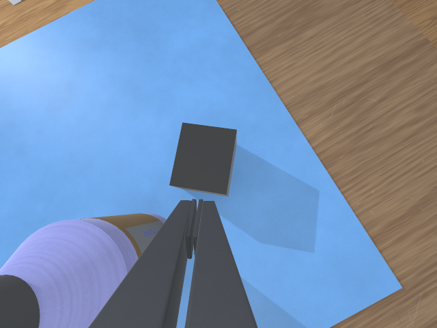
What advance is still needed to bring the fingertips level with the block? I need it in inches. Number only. 2.5
